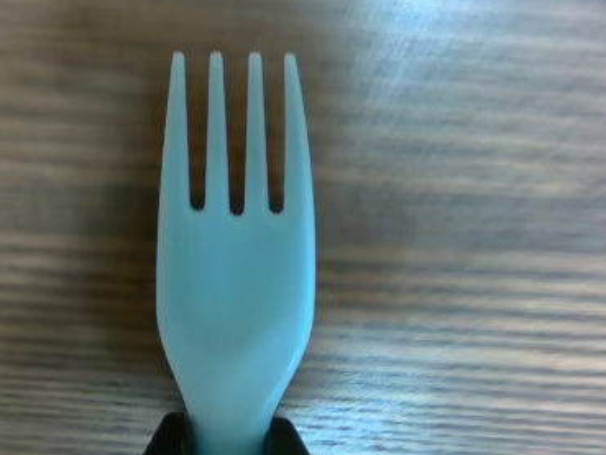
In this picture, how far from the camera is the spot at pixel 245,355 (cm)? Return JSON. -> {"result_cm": 8}
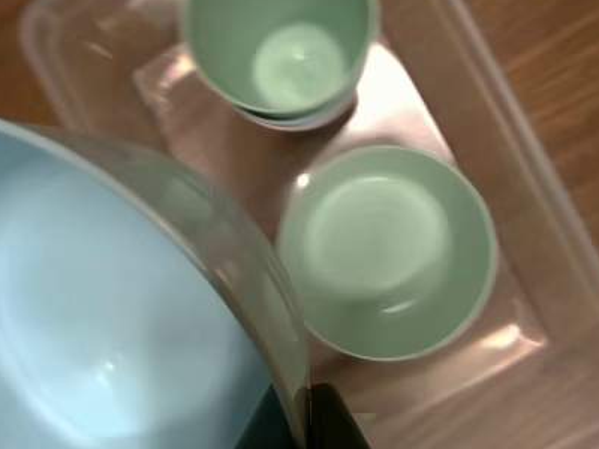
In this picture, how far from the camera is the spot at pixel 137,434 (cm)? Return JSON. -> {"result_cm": 13}
